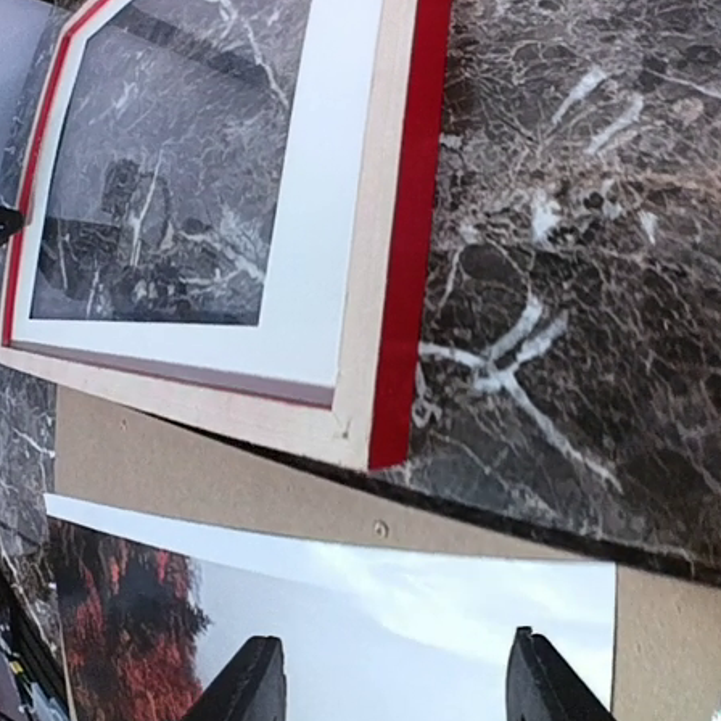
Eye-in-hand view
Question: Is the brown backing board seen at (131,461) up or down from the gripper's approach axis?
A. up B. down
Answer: B.

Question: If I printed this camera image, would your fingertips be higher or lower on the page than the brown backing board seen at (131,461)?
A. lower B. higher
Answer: A.

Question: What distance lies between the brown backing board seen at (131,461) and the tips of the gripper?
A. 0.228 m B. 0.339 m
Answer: A.

